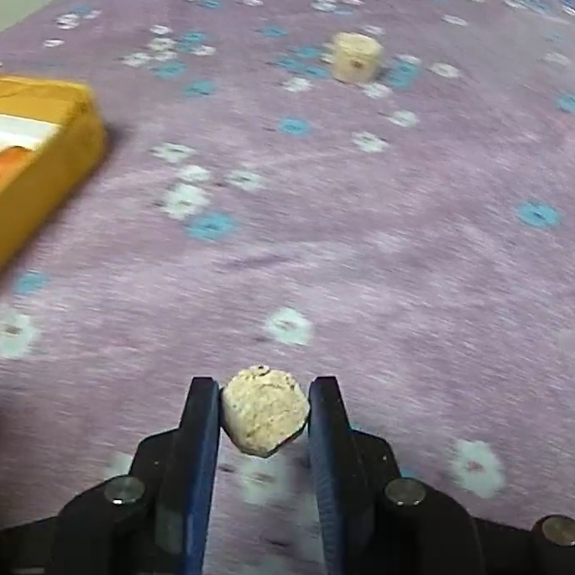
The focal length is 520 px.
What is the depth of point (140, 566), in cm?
6.7
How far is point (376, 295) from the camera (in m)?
0.21
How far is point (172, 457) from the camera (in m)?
0.09
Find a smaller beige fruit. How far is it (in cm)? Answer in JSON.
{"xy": [266, 413], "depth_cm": 11.4}
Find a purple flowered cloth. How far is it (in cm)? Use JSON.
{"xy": [518, 232], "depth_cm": 22.7}
